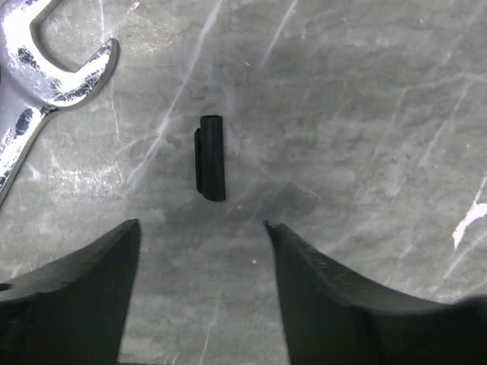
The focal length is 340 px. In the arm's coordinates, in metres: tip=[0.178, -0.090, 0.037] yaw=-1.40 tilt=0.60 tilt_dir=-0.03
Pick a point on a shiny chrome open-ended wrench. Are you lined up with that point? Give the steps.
Shiny chrome open-ended wrench: at (8, 149)
Going straight down, the gripper lands at: (200, 204)
Gap right in the picture ≈ -0.090 m
Gap up in the picture ≈ 0.033 m
Picture right, in the arm's axes = (cos(yaw), sin(yaw)) = (cos(-1.40), sin(-1.40)) = (0.170, -0.985)
Picture up, in the arm's axes = (-sin(yaw), cos(yaw)) = (0.985, 0.170)
Move = gap right * picture right + gap up * picture up = -0.090 * (0.170, -0.985) + 0.033 * (0.985, 0.170) = (0.017, 0.094) m
New position = tip + move = (0.178, -0.090) + (0.017, 0.094) = (0.195, 0.004) m
Distance to move = sqrt(0.017^2 + 0.094^2) = 0.096 m
Lined up (within 0.02 m)? 0.096 >= 0.02, so no
